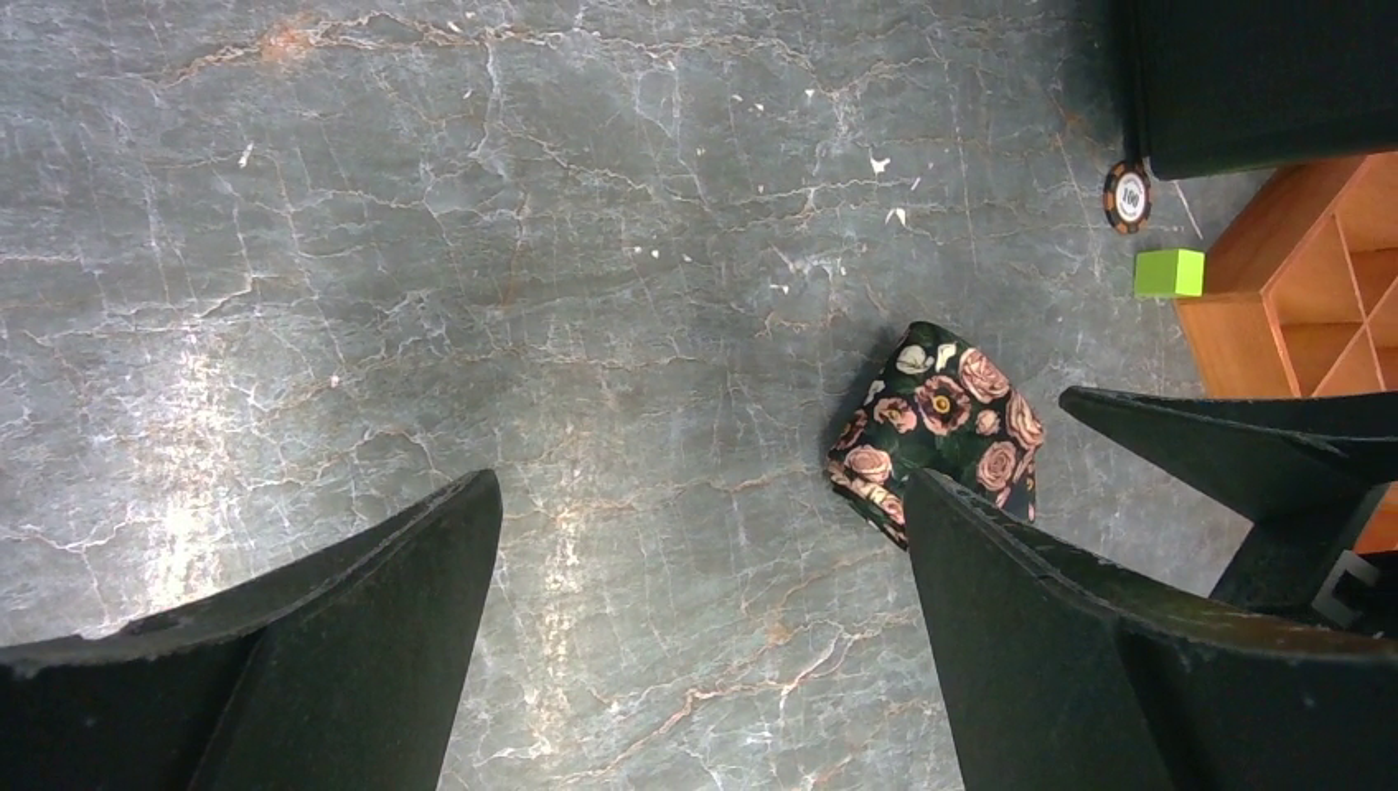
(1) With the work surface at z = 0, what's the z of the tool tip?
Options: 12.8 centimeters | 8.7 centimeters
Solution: 12.8 centimeters
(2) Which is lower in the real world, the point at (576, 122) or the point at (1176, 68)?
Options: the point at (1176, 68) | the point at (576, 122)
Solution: the point at (576, 122)
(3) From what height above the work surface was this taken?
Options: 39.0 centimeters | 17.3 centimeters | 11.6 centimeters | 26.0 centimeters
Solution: 26.0 centimeters
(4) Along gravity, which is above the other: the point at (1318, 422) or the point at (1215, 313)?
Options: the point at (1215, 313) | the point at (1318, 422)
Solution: the point at (1318, 422)
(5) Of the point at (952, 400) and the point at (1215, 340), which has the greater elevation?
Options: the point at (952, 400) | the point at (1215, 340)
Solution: the point at (952, 400)
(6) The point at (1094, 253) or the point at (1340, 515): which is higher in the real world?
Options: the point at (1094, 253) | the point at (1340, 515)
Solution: the point at (1340, 515)
